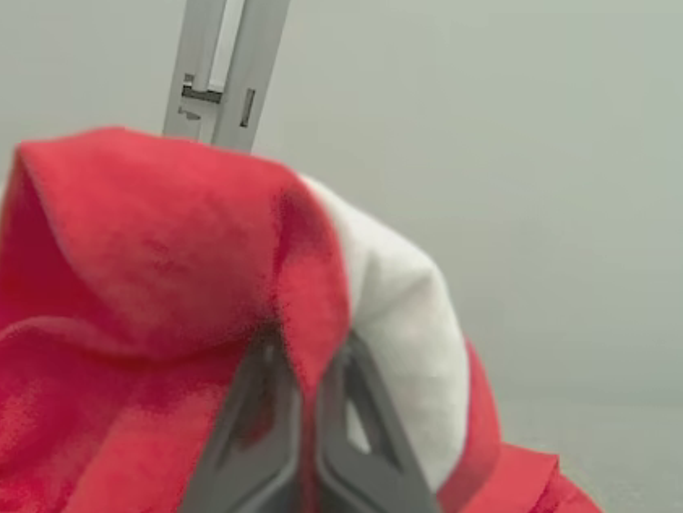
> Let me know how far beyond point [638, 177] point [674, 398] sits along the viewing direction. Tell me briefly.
194 mm, approximately.
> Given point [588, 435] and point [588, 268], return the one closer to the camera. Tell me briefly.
point [588, 435]
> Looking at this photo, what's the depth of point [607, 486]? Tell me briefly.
Roughly 511 mm.
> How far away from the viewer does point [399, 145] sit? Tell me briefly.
About 785 mm.
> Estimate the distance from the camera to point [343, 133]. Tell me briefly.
Around 760 mm.
